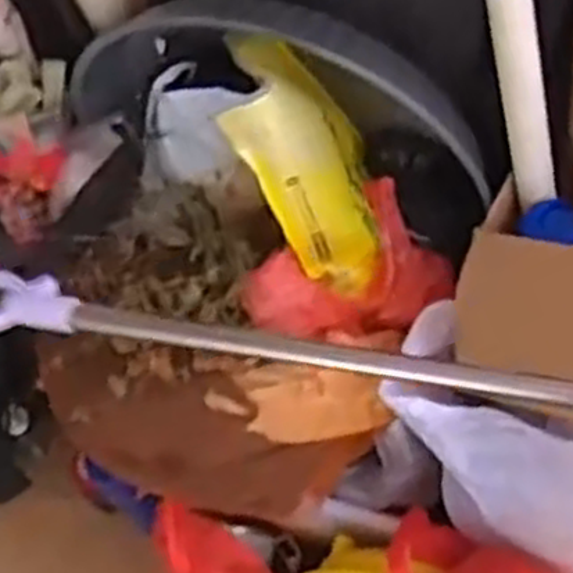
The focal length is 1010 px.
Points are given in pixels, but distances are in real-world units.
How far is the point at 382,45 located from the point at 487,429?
0.373 meters

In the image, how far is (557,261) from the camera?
3.515ft

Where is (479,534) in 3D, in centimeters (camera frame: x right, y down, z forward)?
(20.5, 26.2, 105.7)

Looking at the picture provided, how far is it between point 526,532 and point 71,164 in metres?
0.600

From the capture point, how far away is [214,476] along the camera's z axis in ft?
3.534

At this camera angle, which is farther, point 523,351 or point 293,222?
point 523,351

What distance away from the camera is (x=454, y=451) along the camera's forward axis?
917mm

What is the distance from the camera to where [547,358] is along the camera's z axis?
1.118 meters

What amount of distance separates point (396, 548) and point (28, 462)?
20.10 inches

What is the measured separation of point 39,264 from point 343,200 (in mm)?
362

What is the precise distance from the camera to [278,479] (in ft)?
3.586

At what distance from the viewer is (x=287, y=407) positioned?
1014 mm

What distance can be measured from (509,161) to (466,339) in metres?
0.286

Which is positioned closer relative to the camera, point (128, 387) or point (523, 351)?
point (128, 387)

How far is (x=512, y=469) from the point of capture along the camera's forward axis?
0.909m

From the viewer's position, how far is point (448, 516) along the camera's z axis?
3.569 feet

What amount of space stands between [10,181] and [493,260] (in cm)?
53.0

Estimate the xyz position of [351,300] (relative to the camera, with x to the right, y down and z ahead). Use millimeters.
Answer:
(68, 14, 1021)

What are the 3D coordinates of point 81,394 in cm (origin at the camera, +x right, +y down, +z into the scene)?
(-20.0, 10.6, 103.4)

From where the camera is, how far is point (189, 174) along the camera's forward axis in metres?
1.039
